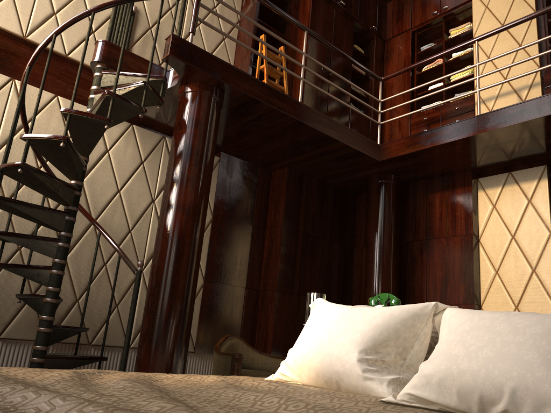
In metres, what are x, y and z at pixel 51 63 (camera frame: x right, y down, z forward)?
(-1.73, -1.10, 3.68)

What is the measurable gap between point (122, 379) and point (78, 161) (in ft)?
7.03

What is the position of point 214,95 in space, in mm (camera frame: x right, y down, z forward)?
(-429, -780, 3349)

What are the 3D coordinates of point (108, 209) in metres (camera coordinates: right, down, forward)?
(-1.29, 0.02, 3.70)

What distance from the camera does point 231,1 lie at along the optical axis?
4.89 metres

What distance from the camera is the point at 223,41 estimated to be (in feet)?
15.6

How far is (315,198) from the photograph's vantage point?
491 centimetres

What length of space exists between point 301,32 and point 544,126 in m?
2.63

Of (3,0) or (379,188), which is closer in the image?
(3,0)

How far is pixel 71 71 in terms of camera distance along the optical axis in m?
3.78

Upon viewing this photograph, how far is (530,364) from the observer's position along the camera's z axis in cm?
97

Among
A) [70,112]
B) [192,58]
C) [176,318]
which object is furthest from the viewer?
[192,58]

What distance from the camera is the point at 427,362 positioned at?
1150 millimetres

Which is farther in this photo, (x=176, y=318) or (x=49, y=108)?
(x=49, y=108)

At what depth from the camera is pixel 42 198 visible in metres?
3.39

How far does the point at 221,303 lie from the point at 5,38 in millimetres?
2679

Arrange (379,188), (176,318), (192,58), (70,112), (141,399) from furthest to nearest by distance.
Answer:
(379,188) → (192,58) → (176,318) → (70,112) → (141,399)

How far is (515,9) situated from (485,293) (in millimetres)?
2719

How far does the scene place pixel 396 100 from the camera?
215 inches

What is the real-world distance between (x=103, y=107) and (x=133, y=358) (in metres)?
1.95

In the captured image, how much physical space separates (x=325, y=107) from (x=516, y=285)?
245 centimetres

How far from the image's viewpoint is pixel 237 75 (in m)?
3.40
